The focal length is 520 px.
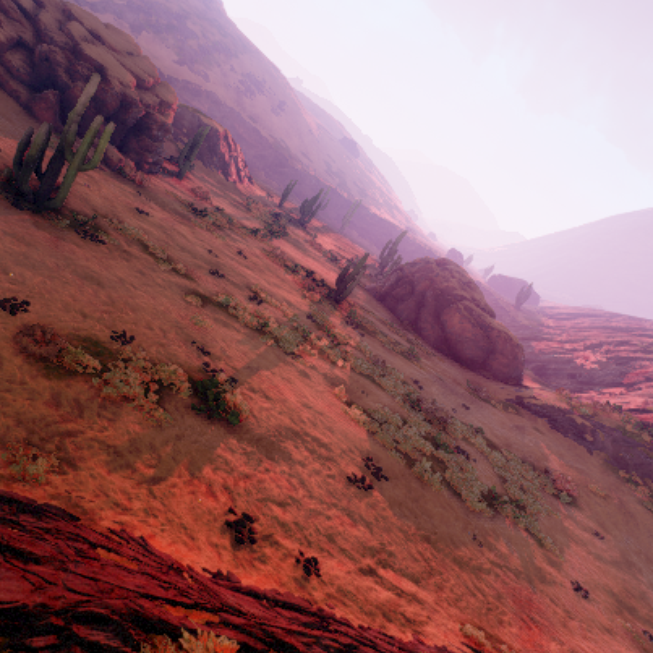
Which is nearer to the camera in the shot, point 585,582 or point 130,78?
point 585,582

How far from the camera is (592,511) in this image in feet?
68.2

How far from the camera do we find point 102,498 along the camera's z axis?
663 centimetres

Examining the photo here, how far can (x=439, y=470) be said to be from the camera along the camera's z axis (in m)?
15.1

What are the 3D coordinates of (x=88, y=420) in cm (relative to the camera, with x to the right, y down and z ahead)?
(-371, 145, 795)

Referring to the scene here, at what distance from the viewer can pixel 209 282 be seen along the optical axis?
684 inches

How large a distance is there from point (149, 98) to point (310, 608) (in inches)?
1053

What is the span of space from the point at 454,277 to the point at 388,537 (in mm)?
26882

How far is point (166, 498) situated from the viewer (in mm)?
7490

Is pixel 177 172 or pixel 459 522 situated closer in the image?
pixel 459 522

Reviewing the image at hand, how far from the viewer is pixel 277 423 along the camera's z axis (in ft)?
38.3

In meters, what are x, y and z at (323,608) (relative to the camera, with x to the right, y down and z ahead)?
(-0.06, 3.80, 7.04)

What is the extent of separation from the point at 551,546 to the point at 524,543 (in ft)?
5.45

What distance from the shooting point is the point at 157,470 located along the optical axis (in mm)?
7905

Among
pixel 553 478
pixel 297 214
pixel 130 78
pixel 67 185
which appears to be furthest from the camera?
pixel 297 214

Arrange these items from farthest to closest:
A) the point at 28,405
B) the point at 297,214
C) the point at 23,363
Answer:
the point at 297,214 > the point at 23,363 > the point at 28,405

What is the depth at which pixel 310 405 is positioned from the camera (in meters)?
13.6

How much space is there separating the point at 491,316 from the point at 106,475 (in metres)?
31.2

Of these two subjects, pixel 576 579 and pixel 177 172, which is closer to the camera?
pixel 576 579

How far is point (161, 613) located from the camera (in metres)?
3.54

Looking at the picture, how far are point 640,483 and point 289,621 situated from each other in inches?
1005

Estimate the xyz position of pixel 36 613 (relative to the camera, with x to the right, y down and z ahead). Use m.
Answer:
(-1.75, 1.72, 3.08)

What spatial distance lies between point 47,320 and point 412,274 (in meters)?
28.6
